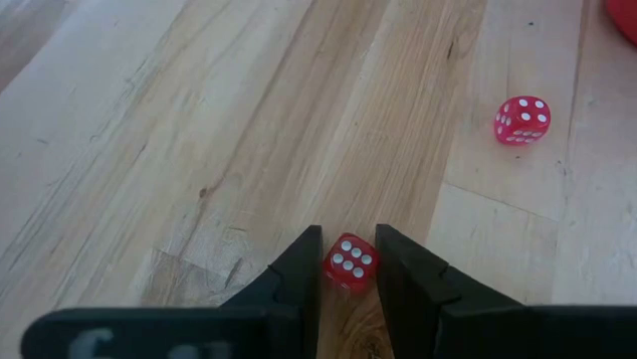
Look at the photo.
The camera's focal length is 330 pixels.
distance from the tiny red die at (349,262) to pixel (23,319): 4.0 in.
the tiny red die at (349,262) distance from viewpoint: 3.9 in.
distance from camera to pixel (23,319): 3.9 in.
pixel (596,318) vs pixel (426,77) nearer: Pixel (596,318).
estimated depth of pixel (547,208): 4.6 in.
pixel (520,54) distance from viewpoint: 5.5 in.
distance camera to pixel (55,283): 4.1 in.
